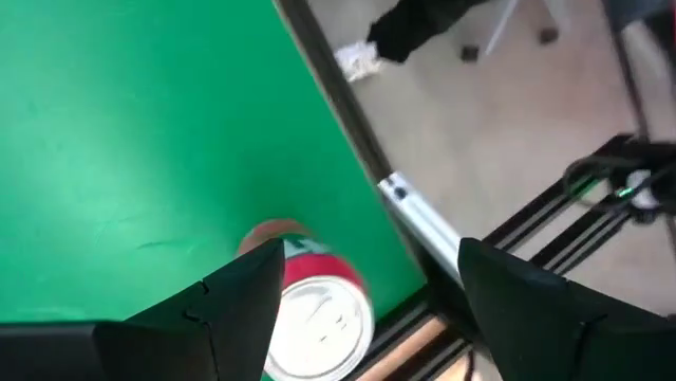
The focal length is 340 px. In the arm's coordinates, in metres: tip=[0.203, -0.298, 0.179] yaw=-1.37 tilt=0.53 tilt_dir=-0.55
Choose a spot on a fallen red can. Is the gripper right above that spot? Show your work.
Fallen red can: pixel (312, 316)
Going straight down, the gripper lands at: (267, 223)
Error right in the picture ≈ 0.004 m
Error up in the picture ≈ -0.043 m
Picture right, in the arm's axes = (cos(yaw), sin(yaw)) = (cos(-1.37), sin(-1.37)) = (0.199, -0.980)
Picture up, in the arm's axes = (-sin(yaw), cos(yaw)) = (0.980, 0.199)
Move = error right × picture right + error up × picture up = 0.004 × (0.199, -0.980) + (-0.043) × (0.980, 0.199) = (-0.041, -0.012) m
Goal = tip + move = (0.203, -0.298) + (-0.041, -0.012) = (0.162, -0.310) m
Distance to move = √((-0.041)² + (-0.012)²) = 0.043 m
Lined up (within 0.02 m)? 0.043 ≥ 0.02, so no
